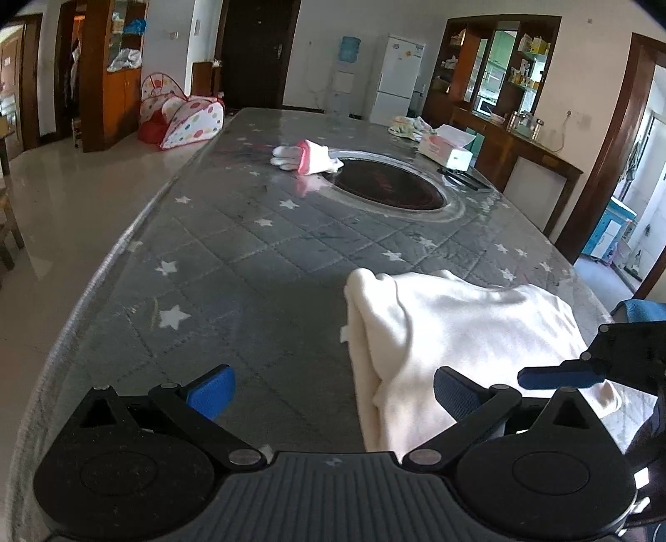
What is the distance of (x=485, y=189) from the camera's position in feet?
2.048

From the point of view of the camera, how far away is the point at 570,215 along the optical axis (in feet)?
5.699

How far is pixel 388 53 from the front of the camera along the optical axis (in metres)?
2.970

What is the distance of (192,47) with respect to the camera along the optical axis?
2373 mm

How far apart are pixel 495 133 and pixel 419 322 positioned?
191.8 cm

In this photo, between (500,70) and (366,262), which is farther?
(500,70)

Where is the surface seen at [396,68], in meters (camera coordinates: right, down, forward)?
(0.777, -2.839, 3.115)

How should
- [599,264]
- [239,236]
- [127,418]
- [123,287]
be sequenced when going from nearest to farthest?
[127,418] < [123,287] < [239,236] < [599,264]

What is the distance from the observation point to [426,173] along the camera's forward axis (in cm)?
62.1

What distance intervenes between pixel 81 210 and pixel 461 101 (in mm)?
4335

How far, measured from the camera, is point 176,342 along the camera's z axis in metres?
0.203

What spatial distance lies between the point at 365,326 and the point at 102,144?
11.086 ft

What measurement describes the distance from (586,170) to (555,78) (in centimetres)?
89.1

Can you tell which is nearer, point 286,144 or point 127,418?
point 127,418

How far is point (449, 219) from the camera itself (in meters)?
0.455

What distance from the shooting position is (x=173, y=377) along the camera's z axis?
0.183m

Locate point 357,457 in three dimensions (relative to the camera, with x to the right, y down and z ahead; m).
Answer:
(0.005, 0.036, 0.061)

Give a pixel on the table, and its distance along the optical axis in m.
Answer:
[258,259], 0.291 m
